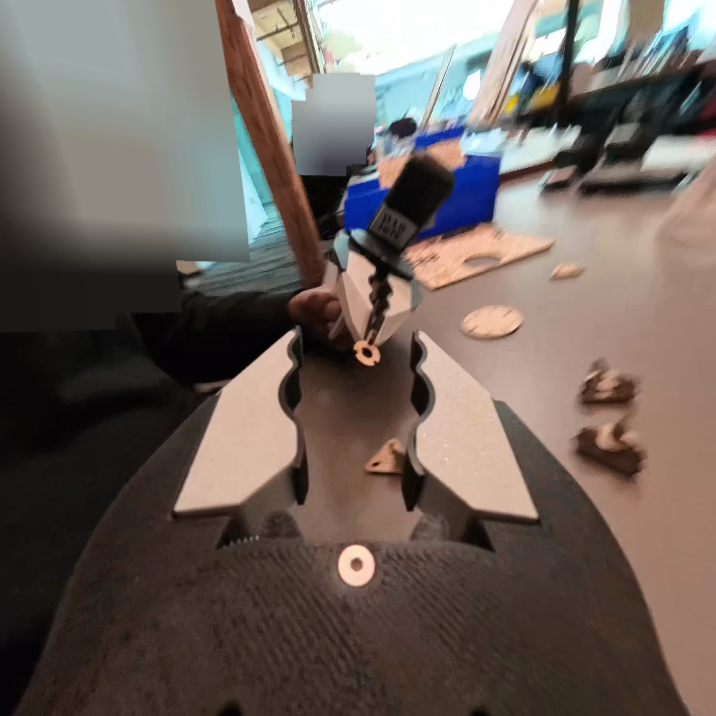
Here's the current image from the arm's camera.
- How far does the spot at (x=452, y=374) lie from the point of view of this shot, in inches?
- Maybe 4.0 inches.
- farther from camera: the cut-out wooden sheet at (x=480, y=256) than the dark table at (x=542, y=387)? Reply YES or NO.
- YES
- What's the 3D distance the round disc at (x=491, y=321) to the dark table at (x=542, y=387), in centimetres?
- It comes to 9.7 centimetres.
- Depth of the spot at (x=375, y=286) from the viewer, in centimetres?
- I'd say 27.4 centimetres.
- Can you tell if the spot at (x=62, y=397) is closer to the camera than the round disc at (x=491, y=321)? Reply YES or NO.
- YES
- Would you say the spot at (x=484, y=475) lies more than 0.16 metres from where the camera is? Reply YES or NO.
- NO
